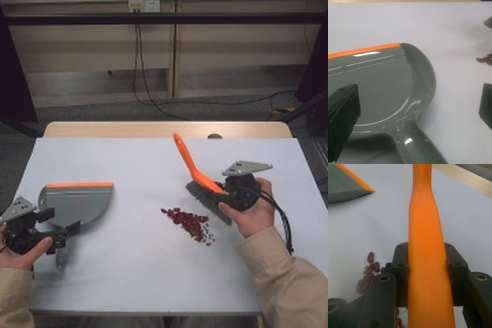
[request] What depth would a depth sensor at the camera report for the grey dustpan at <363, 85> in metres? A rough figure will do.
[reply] Somewhere near 0.19 meters.
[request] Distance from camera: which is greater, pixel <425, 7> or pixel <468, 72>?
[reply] Pixel <425, 7>, by depth.
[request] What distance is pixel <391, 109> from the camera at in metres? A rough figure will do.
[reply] It's about 0.17 meters away.
